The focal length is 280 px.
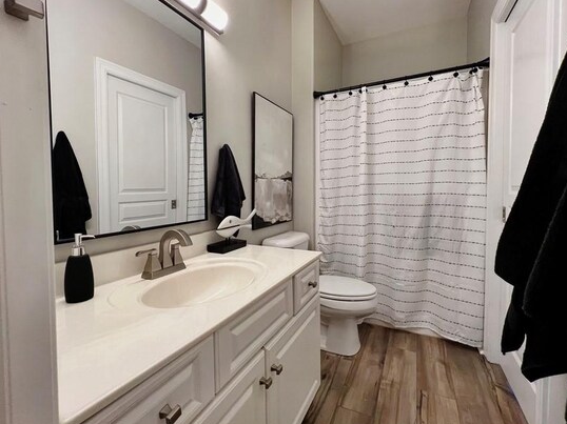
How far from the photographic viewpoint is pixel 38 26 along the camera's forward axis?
314mm

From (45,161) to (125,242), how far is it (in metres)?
0.80

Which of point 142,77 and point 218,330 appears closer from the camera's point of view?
point 218,330

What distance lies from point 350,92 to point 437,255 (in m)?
1.37

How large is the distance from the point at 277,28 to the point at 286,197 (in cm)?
126

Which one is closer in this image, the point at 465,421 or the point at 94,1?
the point at 94,1

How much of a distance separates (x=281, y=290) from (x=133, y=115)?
0.86 metres

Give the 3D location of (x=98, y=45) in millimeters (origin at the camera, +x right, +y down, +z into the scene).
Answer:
(-627, -568, 918)

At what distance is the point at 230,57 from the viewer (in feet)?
4.96

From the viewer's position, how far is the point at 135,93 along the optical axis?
1.04 m

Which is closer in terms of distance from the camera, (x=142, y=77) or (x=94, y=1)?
(x=94, y=1)

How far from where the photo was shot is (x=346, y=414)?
4.57 ft

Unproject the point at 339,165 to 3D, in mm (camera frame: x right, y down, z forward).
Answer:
(455, -379, 2194)

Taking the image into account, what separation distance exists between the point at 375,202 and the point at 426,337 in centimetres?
104

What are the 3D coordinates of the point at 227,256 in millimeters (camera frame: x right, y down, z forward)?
(-265, 204, 1316)

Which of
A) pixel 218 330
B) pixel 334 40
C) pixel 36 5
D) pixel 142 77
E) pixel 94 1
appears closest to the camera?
pixel 36 5

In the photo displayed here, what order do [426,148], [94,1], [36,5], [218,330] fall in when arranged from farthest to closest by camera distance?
[426,148] → [94,1] → [218,330] → [36,5]

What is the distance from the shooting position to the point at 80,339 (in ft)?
1.99

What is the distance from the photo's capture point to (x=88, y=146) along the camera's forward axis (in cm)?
91

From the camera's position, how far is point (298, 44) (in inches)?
85.8

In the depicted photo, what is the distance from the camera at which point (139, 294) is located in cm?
89

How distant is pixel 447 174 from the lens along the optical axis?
1.85 metres

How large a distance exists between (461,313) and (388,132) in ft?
4.43
